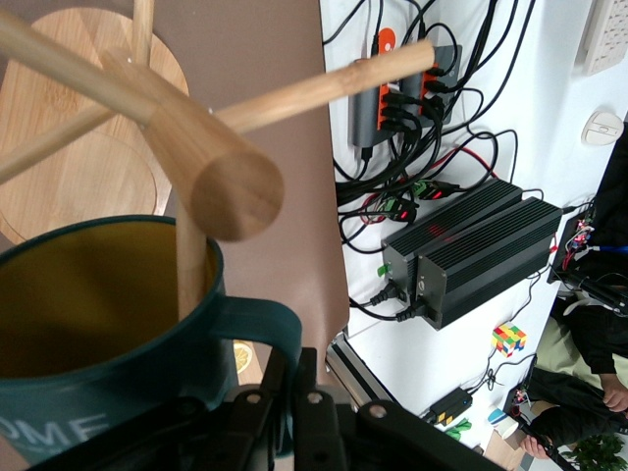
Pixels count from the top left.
Could you estimate how far the point at [326, 305] is from the camera?
1) 38.2 cm
2) 56.1 cm
2)

Taking the point at [320, 440] as the reference, how far behind it is the cup at [109, 325] in depth?
1) 4.6 cm
2) 22.2 cm
3) 7.8 cm
4) 13.2 cm
3)

Can you tell how far the point at [357, 364] is from the camera?
1) 105.6 cm
2) 59.0 cm
2)

how far is the point at [537, 374] from the cup at [109, 325] in real life
1) 181.4 cm
2) 262.8 cm
1)

Tell me how far into the scene the point at [334, 198] sits, measured from the camera.
1) 137.2 cm
2) 48.4 cm
3) 28.7 cm
4) 81.5 cm
2)

